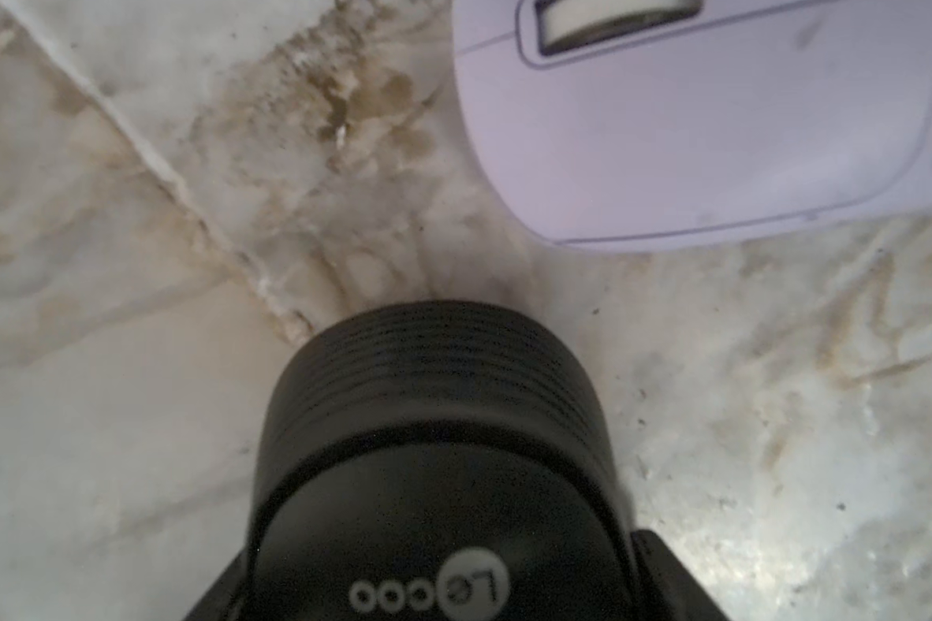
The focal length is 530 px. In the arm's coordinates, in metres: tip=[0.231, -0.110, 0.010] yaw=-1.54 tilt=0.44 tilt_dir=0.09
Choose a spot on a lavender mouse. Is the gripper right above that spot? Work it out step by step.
Lavender mouse: pixel (757, 20)
Spot straight below the gripper: (441, 566)
Offset right in the image: about 0.036 m
Offset up in the image: about 0.077 m
Image right, in the arm's axes = (cos(yaw), sin(yaw)) = (cos(-1.54), sin(-1.54)) = (0.031, -1.000)
Image up, in the arm's axes = (-sin(yaw), cos(yaw)) = (1.000, 0.031)
Move = offset right * image right + offset up * image up = 0.036 * (0.031, -1.000) + 0.077 * (1.000, 0.031) = (0.078, -0.034) m
Target = tip + move = (0.231, -0.110) + (0.078, -0.034) = (0.309, -0.144) m
Distance to move = sqrt(0.078^2 + (-0.034)^2) = 0.085 m
Lined up (within 0.02 m)? 0.085 >= 0.02, so no
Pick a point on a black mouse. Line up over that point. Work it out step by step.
Black mouse: pixel (430, 470)
Spot straight below the gripper: (441, 566)
Offset right in the image: about 0.000 m
Offset up in the image: about 0.027 m
Image right, in the arm's axes = (cos(yaw), sin(yaw)) = (cos(-1.54), sin(-1.54)) = (0.031, -1.000)
Image up, in the arm's axes = (-sin(yaw), cos(yaw)) = (1.000, 0.031)
Move = offset right * image right + offset up * image up = 0.000 * (0.031, -1.000) + 0.027 * (1.000, 0.031) = (0.027, 0.001) m
Target = tip + move = (0.231, -0.110) + (0.027, 0.001) = (0.258, -0.109) m
Distance to move = sqrt(0.027^2 + 0.001^2) = 0.027 m
Lined up to begin with (within 0.02 m)? 0.027 >= 0.02, so no
